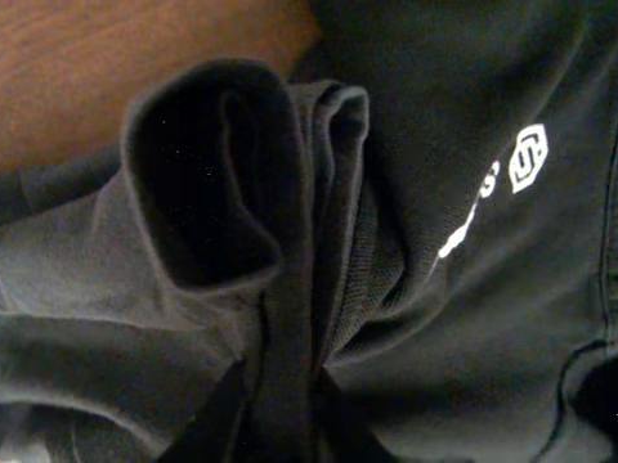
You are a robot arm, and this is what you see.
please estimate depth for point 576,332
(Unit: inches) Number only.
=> 7.9
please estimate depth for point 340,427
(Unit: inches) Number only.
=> 2.5
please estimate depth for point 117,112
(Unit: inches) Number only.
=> 7.1
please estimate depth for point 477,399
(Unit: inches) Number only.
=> 8.0
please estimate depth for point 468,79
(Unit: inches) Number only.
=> 6.2
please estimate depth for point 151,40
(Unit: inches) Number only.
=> 6.7
